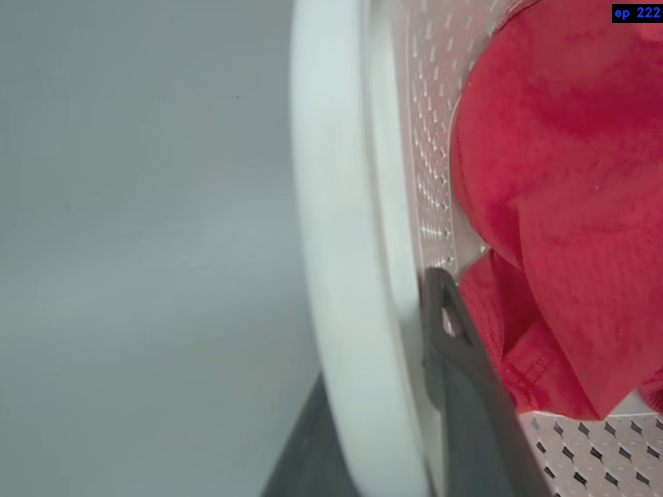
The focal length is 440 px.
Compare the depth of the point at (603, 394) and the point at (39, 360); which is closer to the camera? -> the point at (603, 394)
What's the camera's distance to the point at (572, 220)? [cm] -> about 12.3 centimetres
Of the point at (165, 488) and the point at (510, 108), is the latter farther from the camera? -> no
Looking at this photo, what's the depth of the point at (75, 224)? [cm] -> about 20.9 centimetres
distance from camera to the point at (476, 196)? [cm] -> about 14.6 centimetres
